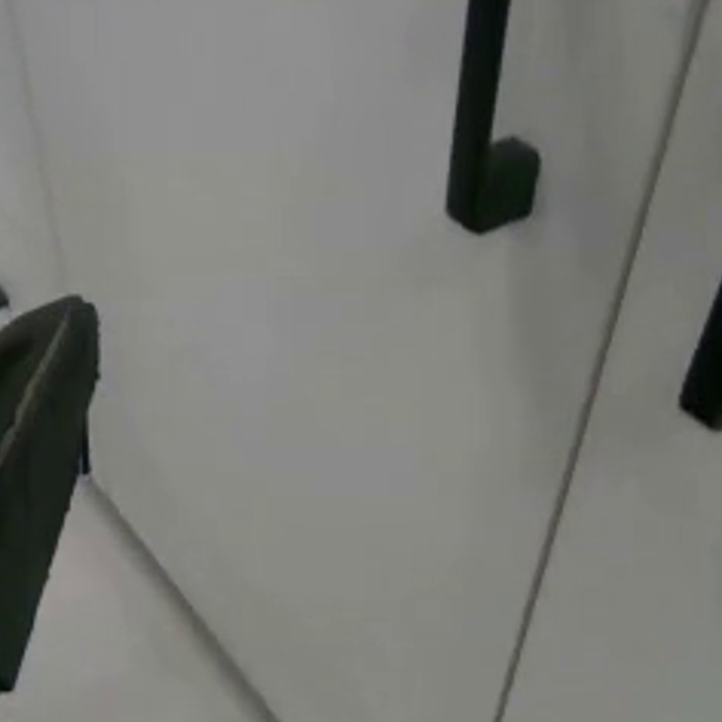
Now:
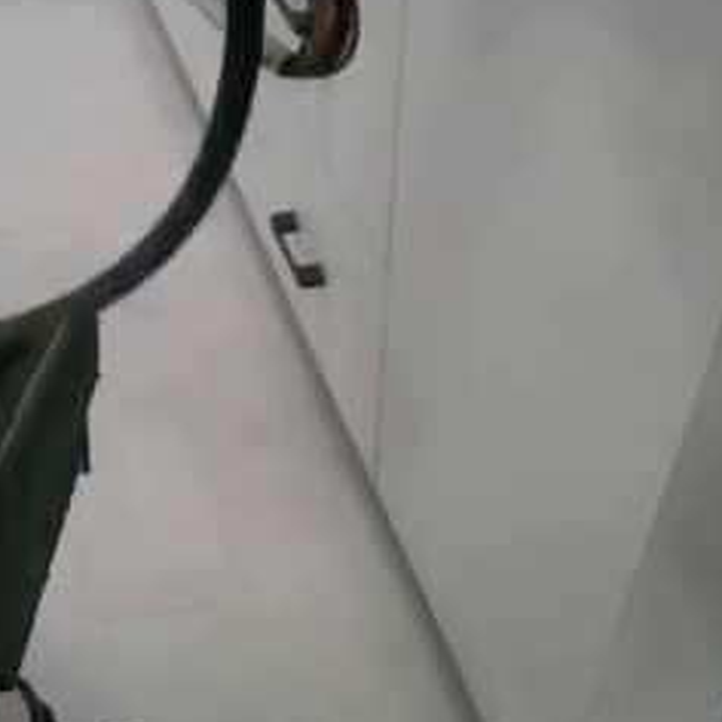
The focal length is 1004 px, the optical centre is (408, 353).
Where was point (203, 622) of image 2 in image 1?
out of view
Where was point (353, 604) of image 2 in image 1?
[119, 613]
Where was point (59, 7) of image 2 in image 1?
out of view
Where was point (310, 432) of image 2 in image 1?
hidden
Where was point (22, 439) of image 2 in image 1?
on the gripper
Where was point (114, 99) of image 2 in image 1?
out of view
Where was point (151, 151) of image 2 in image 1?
out of view
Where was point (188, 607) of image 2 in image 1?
out of view
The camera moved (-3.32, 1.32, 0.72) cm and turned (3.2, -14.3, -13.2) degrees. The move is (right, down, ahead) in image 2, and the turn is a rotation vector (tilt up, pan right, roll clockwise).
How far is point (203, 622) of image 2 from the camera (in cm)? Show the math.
In image 1: out of view, so can't triangulate
Estimated depth ~ 85.0 cm
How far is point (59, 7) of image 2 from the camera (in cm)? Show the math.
In image 1: out of view, so can't triangulate
Estimated depth ~ 173.6 cm
